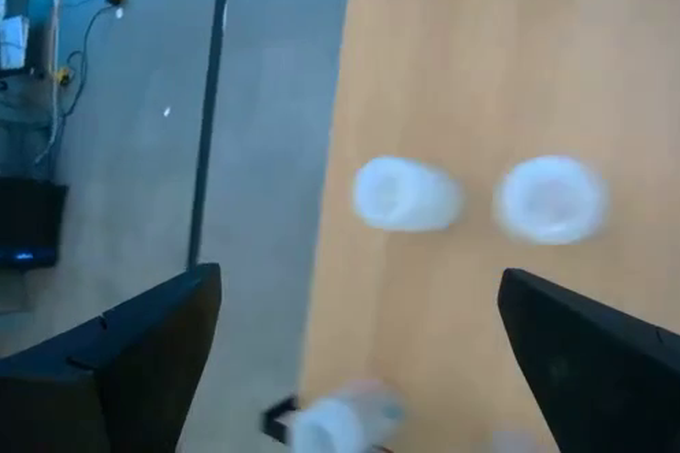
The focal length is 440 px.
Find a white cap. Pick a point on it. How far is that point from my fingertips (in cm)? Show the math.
Where the fingertips would meet: pixel (362, 288), depth ≈ 11.0 cm
White cap: pixel (550, 197), depth ≈ 15.7 cm
Ahead = object depth - fingertip depth = 15.7 - 11.0 = 4.7 cm
Right of the fingertips ≈ 7.2 cm
Down from the fingertips ≈ -2.4 cm
Total distance = sqrt(ahead^2 + right^2 + down^2) = sqrt(4.7^2 + 7.2^2 + (-2.4)^2) = 8.9 cm
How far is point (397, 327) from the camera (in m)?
0.25
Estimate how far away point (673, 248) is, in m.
0.18
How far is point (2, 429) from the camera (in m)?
0.04
